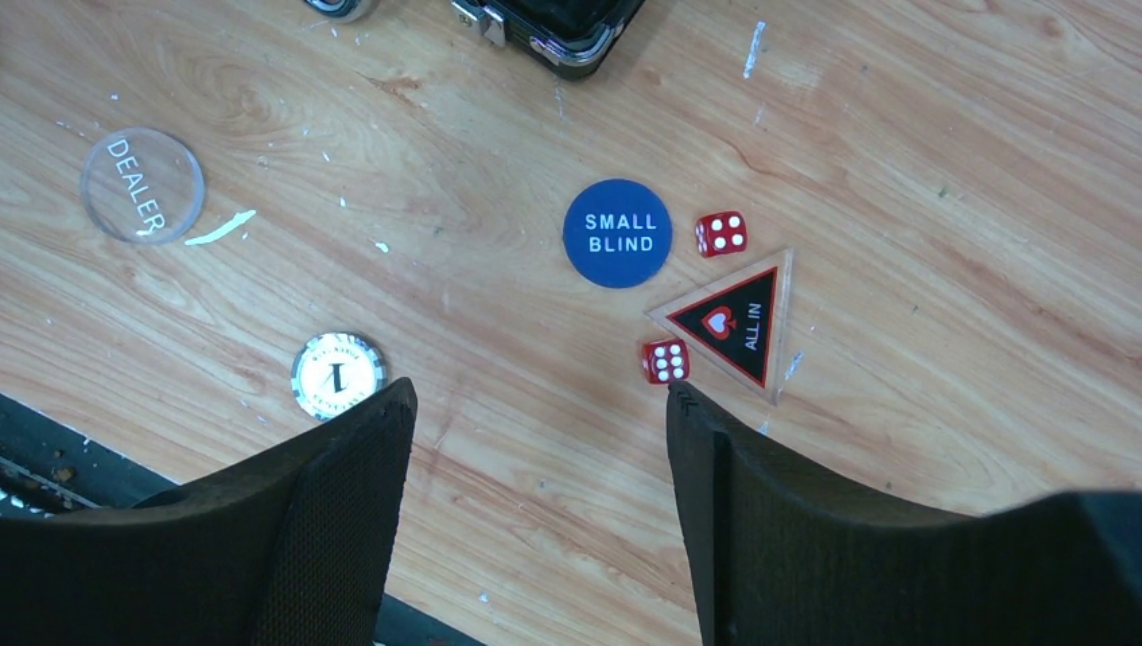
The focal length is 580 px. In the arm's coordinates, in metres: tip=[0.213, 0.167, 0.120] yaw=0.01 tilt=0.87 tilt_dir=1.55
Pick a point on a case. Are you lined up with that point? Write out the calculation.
Case: pixel (564, 30)
Where the gripper would land if lowered vertically: (544, 365)
Error right in the image ≈ 0.007 m
Error up in the image ≈ 0.130 m
Image right, in the arm's axes = (cos(yaw), sin(yaw)) = (cos(0.01), sin(0.01)) = (1.000, 0.010)
Image up, in the arm's axes = (-sin(yaw), cos(yaw)) = (-0.010, 1.000)
Move = error right * image right + error up * image up = 0.007 * (1.000, 0.010) + 0.130 * (-0.010, 1.000) = (0.006, 0.130) m
Target = tip + move = (0.213, 0.167) + (0.006, 0.130) = (0.219, 0.297) m
Length of the move = sqrt(0.006^2 + 0.130^2) = 0.130 m
Lined up (within 0.02 m)? 0.130 >= 0.02, so no
